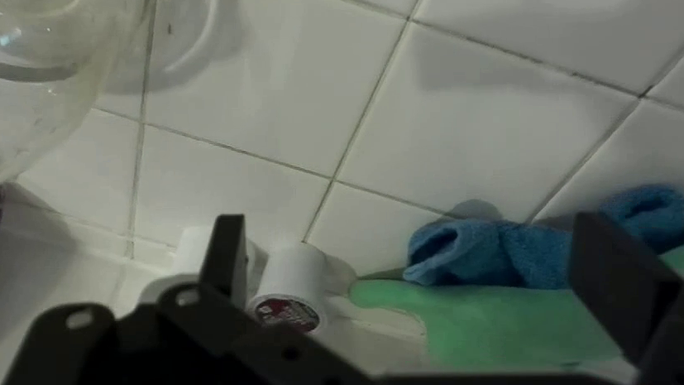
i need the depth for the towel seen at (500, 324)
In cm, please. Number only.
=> 33.1
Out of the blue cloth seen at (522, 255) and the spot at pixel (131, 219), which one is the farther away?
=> spot at pixel (131, 219)
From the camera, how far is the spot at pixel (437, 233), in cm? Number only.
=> 33.6
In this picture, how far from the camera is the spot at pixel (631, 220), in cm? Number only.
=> 31.0
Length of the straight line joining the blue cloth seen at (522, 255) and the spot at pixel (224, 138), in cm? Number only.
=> 17.3
